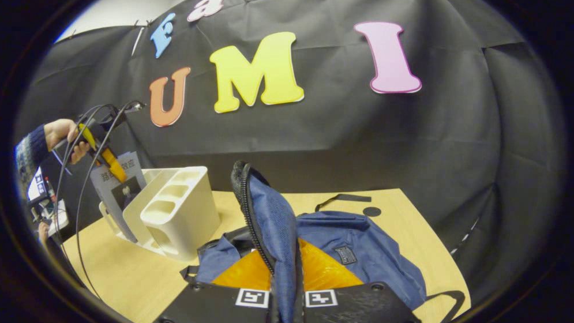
Depth to the blue schoolbag near (x=363, y=248), please.
Options: 104.7 cm | 45.5 cm | 69.0 cm | 30.0 cm
30.0 cm
Of pixel (x=305, y=105) and pixel (x=169, y=146), which lies nearer to the camera?
Options: pixel (x=305, y=105) | pixel (x=169, y=146)
pixel (x=305, y=105)
Estimate depth: pixel (x=135, y=128).
Options: 136.4 cm | 83.7 cm
83.7 cm
How much distance lies between pixel (x=164, y=157) and the blue schoolbag near (x=363, y=248), point to point?
Options: 92.6 cm | 43.3 cm
92.6 cm
